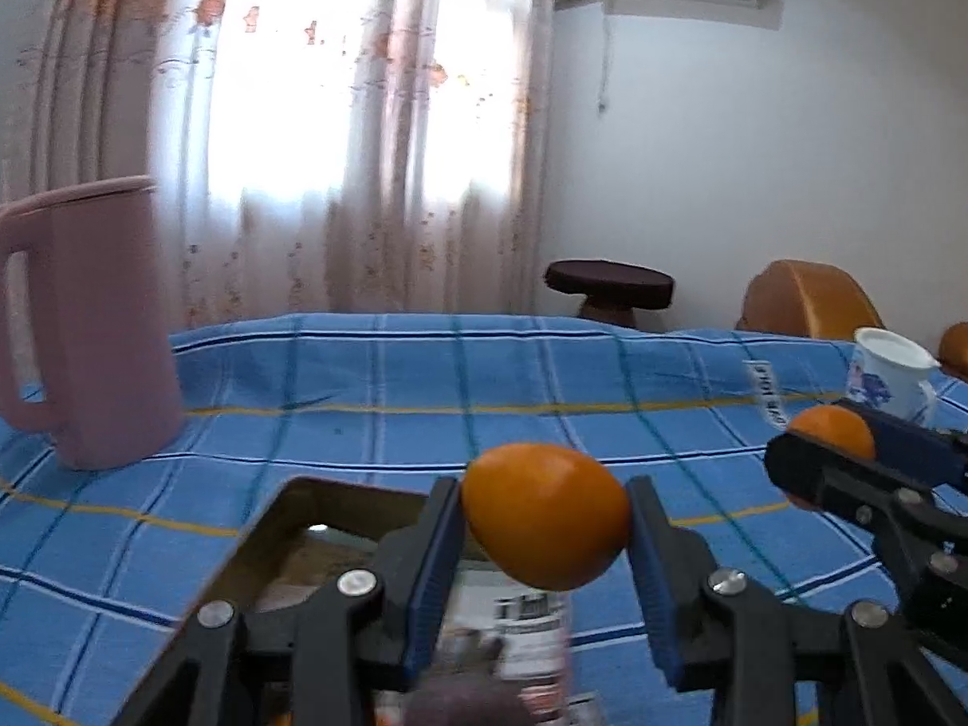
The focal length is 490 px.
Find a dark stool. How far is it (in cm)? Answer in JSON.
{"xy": [611, 287], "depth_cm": 210.1}
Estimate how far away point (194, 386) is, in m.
0.380
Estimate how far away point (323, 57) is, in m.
1.027
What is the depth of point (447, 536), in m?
0.098
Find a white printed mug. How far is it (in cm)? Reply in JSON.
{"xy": [891, 366], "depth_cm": 40.2}
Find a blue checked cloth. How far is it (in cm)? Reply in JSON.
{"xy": [363, 399], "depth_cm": 40.1}
